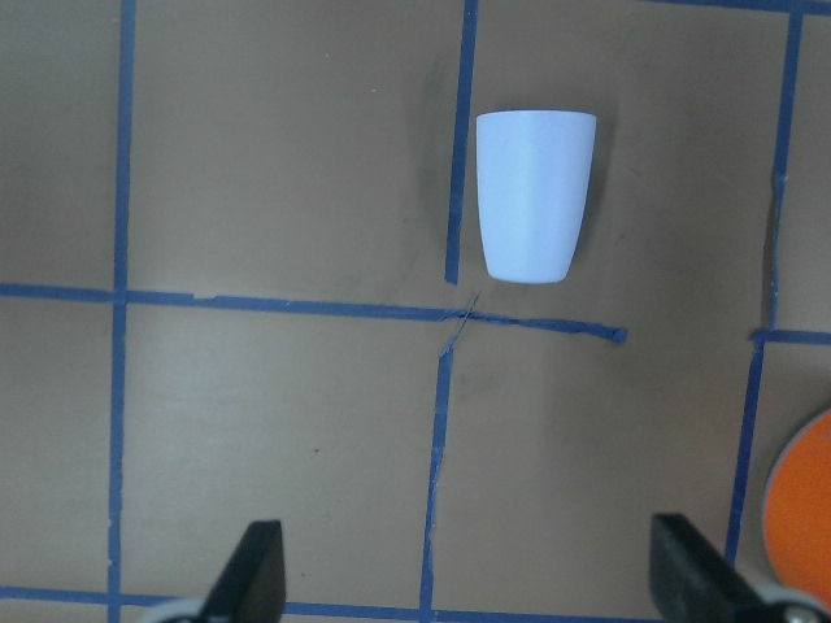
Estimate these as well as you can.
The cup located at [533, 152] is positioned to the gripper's right.
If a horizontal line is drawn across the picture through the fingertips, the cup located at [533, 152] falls above it.
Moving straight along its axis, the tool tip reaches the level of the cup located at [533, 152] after 228 millimeters.
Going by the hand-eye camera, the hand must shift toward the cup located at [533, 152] up.
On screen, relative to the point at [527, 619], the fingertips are higher.
